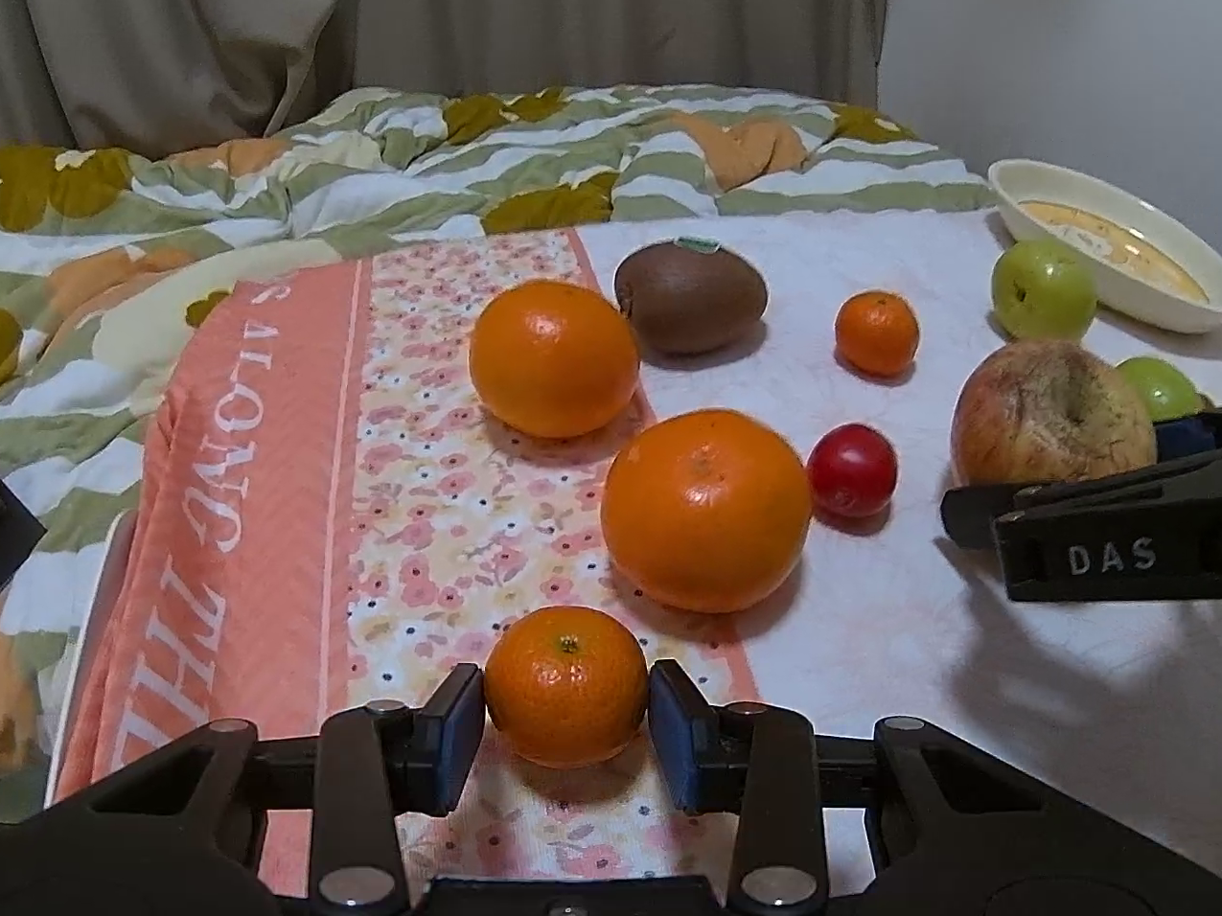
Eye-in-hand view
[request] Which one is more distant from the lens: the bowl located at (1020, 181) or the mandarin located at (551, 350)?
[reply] The bowl is more distant.
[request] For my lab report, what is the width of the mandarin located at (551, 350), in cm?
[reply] I'd say 5.7 centimeters.
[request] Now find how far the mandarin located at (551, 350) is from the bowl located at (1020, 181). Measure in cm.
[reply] Just about 40.2 centimeters.
